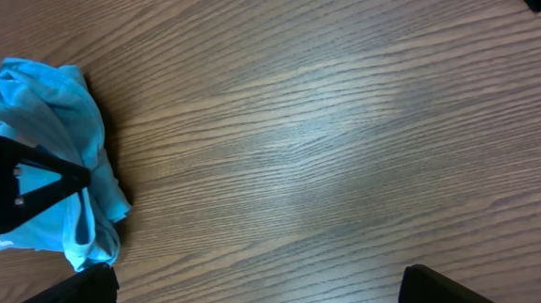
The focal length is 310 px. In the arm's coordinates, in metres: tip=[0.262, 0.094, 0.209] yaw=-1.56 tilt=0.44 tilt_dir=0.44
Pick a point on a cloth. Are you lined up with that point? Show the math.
Cloth: at (44, 113)
Where the gripper would land: (301, 196)
Offset right in the image: about -0.248 m
Offset up in the image: about 0.082 m
Image right, in the arm's axes = (cos(yaw), sin(yaw)) = (cos(-1.56), sin(-1.56)) = (0.011, -1.000)
Image up, in the arm's axes = (-sin(yaw), cos(yaw)) = (1.000, 0.011)
Move = offset right * image right + offset up * image up = -0.248 * (0.011, -1.000) + 0.082 * (1.000, 0.011) = (0.079, 0.249) m
Goal = tip + move = (0.262, 0.094) + (0.079, 0.249) = (0.341, 0.343) m
Distance to move = sqrt(0.079^2 + 0.249^2) = 0.261 m
Lined up (within 0.02 m)? 0.261 >= 0.02, so no
